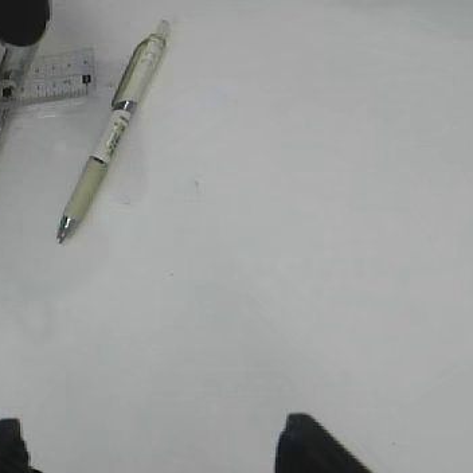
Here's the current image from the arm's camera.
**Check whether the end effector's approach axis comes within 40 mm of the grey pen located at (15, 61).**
no

